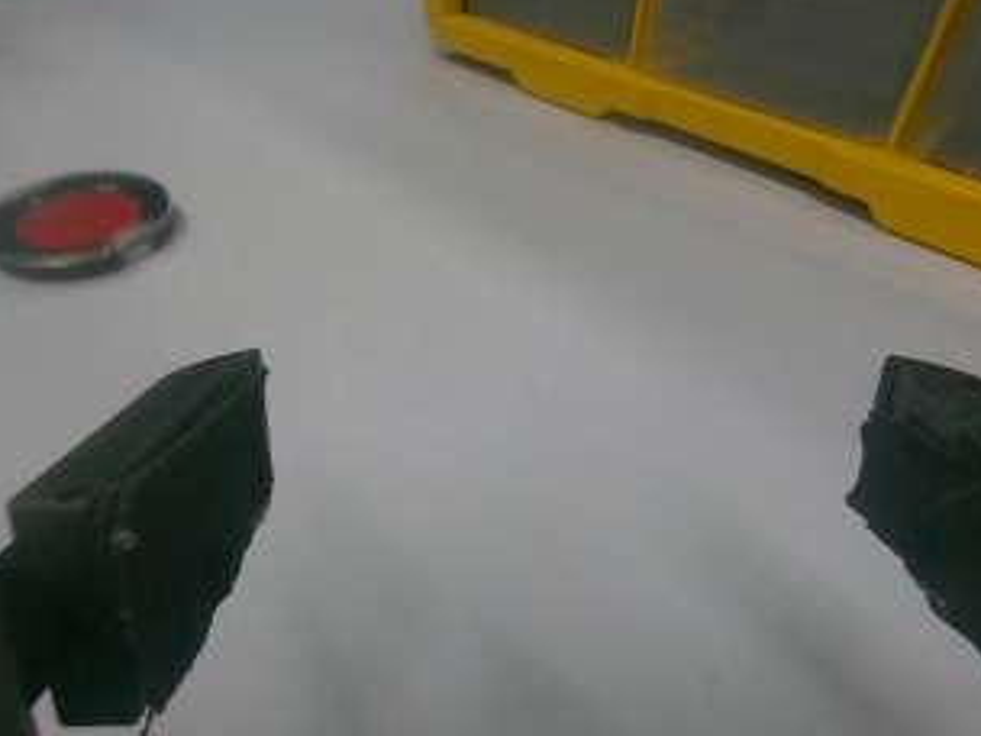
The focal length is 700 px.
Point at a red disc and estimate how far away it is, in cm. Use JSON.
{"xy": [79, 217], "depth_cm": 24.2}
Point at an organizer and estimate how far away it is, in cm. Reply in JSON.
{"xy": [956, 85], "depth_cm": 24.5}
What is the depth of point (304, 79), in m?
0.371
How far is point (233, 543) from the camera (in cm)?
8.2
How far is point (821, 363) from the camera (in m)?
0.211
